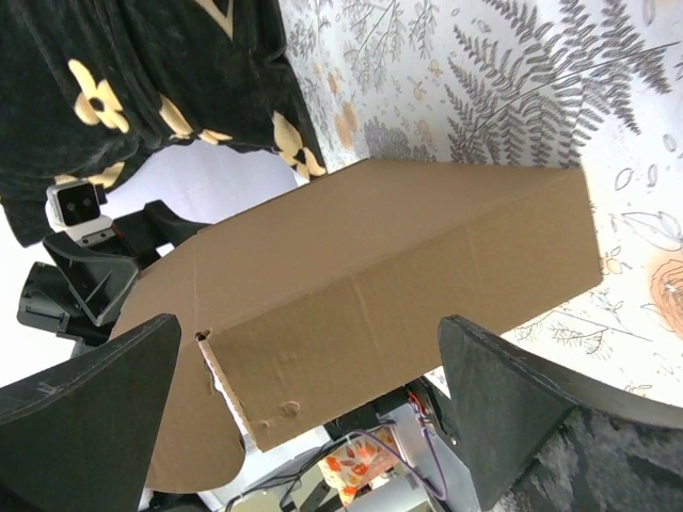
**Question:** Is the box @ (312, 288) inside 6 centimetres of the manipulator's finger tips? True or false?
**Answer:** True

